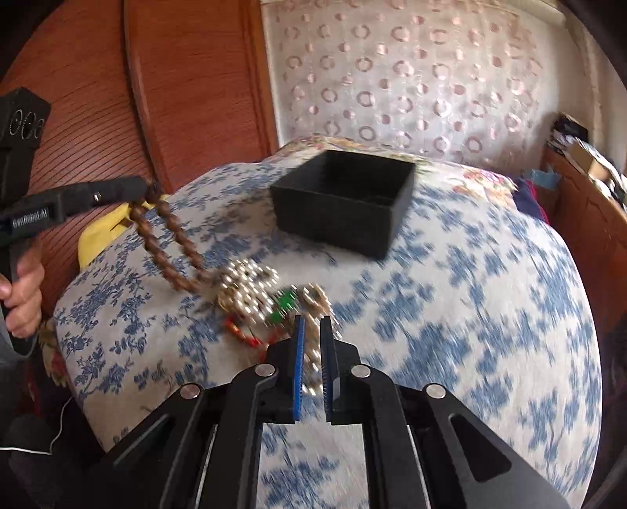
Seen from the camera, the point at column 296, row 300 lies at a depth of 0.193 m.
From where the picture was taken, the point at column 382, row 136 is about 1.821 m away.
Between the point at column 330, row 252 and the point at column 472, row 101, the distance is 2.026 m.
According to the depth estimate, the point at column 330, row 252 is 0.238 m from the camera.
